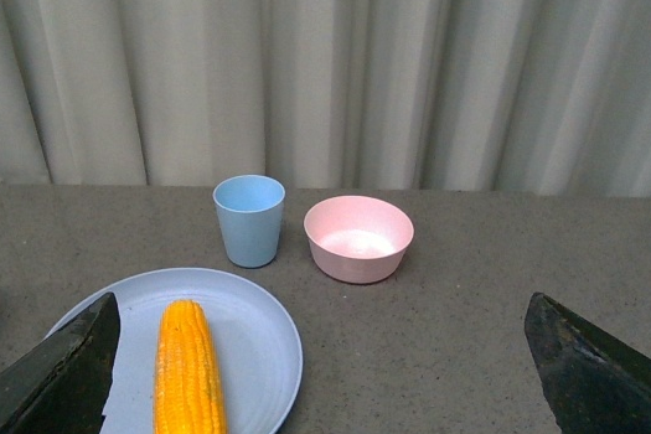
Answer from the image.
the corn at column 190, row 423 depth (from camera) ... 33.3 cm
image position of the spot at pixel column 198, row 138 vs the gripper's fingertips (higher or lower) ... higher
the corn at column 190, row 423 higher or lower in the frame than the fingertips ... lower
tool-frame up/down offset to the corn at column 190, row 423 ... down by 23.2 cm
